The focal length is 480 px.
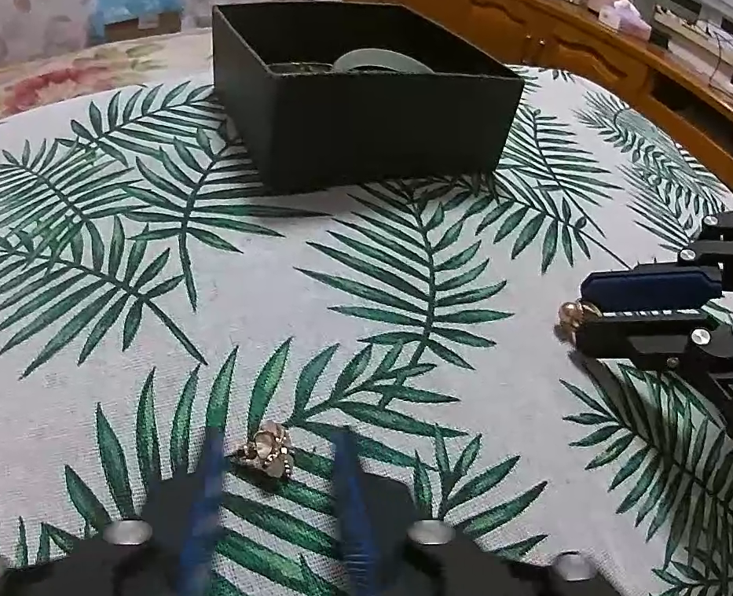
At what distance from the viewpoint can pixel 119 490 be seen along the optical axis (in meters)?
0.109

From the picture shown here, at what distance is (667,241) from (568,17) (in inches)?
52.08

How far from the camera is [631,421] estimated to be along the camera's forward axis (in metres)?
0.158

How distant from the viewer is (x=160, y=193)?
0.195 metres

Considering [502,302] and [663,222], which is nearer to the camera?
[502,302]

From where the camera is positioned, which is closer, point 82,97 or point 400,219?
point 400,219

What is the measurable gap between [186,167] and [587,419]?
0.201 meters

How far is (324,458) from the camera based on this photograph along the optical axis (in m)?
0.129

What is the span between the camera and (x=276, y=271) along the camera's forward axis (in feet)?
0.573

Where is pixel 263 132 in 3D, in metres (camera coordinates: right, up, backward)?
(-0.041, 0.070, -0.191)

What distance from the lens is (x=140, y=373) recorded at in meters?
0.135

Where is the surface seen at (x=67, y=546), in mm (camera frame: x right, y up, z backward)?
(-75, -64, -95)

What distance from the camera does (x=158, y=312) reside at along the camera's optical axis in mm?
152

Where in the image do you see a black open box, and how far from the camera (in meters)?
[360,132], 0.196 meters

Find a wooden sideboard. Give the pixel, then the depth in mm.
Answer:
(517, 14), 1335 mm

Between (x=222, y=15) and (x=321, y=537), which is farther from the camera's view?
(x=222, y=15)

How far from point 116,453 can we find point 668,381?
0.682ft

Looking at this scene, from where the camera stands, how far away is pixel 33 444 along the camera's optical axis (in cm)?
11.1

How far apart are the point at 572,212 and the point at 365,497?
20.5cm
